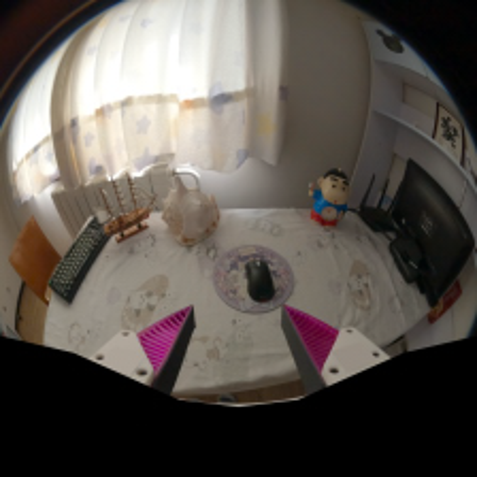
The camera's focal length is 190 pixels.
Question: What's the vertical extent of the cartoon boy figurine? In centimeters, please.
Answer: About 21.4 centimetres

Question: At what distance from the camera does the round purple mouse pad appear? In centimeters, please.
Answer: About 50.4 centimetres

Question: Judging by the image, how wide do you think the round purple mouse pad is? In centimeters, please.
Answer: About 22.2 centimetres

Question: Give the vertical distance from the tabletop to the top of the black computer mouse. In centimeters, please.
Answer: About 4.3 centimetres

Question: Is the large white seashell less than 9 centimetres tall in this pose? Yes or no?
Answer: No

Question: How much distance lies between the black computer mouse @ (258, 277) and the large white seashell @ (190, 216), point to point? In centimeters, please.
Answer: About 26.0 centimetres

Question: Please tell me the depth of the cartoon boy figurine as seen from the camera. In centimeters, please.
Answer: About 57.4 centimetres

